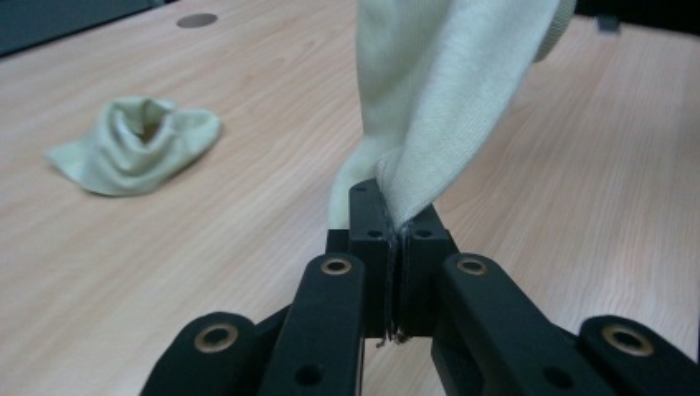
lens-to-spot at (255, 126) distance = 28.1cm
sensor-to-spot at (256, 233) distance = 20.7cm
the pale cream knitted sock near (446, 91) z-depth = 9.2cm
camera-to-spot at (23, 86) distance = 33.9cm
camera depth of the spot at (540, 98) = 30.1cm
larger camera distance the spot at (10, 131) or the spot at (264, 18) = the spot at (264, 18)
